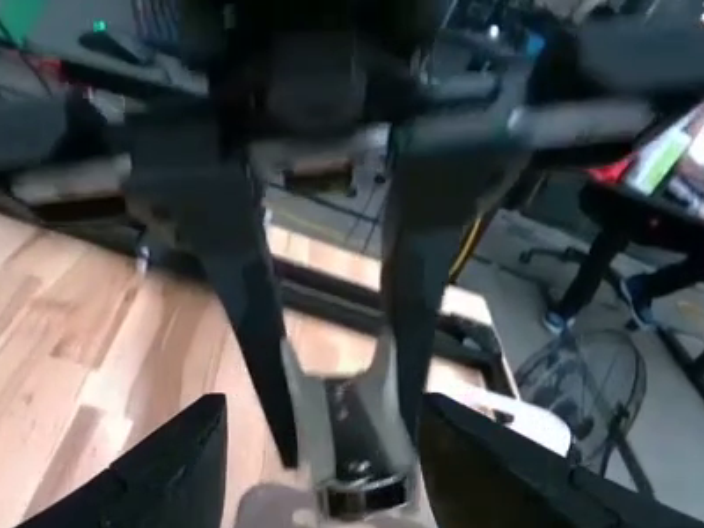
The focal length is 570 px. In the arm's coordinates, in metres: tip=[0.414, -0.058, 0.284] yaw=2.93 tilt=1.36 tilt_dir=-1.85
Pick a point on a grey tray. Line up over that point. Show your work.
Grey tray: at (284, 527)
Spot straight below the gripper: (306, 463)
Error right in the image ≈ 0.072 m, ignoring height (the point only appears left of the landing spot because of the viewpoint)
Error up in the image ≈ 0.156 m, ignoring height (the point only appears below the landing spot because of the viewpoint)
Image right, in the arm's axes = (cos(yaw), sin(yaw)) = (cos(2.93), sin(2.93)) = (-0.978, 0.210)
Image up, in the arm's axes = (-sin(yaw), cos(yaw)) = (-0.210, -0.978)
Move = error right × image right + error up × image up = 0.072 × (-0.978, 0.210) + 0.156 × (-0.210, -0.978) = (-0.103, -0.137) m
Target = tip + move = (0.414, -0.058) + (-0.103, -0.137) = (0.311, -0.195) m
Distance to move = √((-0.103)² + (-0.137)²) = 0.171 m
Already lined up (within 0.02 m)? 0.171 ≥ 0.02, so no
